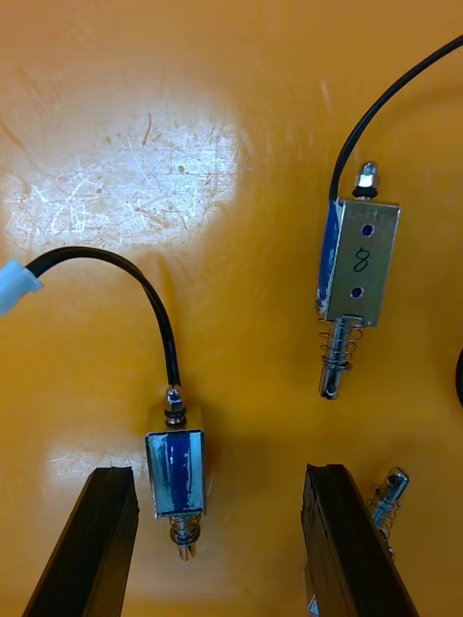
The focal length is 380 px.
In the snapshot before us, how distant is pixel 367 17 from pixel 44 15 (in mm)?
82

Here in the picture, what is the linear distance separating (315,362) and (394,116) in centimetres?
7.0

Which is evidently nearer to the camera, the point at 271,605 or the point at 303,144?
the point at 303,144

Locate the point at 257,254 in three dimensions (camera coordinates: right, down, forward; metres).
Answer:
(0.010, -0.013, 0.106)

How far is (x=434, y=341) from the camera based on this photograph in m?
0.108

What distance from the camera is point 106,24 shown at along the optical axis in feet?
0.316

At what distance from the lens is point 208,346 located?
11.2cm

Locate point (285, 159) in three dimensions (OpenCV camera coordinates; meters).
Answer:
(0.017, -0.037, 0.101)

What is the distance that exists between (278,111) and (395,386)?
0.085m

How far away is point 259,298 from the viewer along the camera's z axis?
0.109 m

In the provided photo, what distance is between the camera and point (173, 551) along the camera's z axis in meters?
0.129

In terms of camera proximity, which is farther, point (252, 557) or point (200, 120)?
point (252, 557)

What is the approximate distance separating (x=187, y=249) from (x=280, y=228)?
0.026 metres

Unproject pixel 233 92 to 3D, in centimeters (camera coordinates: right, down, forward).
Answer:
(0.3, -5.4, 9.8)

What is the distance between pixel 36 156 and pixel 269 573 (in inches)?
5.97

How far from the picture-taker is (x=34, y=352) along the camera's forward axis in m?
0.115

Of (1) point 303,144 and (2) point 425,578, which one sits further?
(2) point 425,578

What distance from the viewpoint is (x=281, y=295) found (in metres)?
0.108

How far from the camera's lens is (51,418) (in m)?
0.119

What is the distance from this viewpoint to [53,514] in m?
0.127

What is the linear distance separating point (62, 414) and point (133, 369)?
1.11 inches
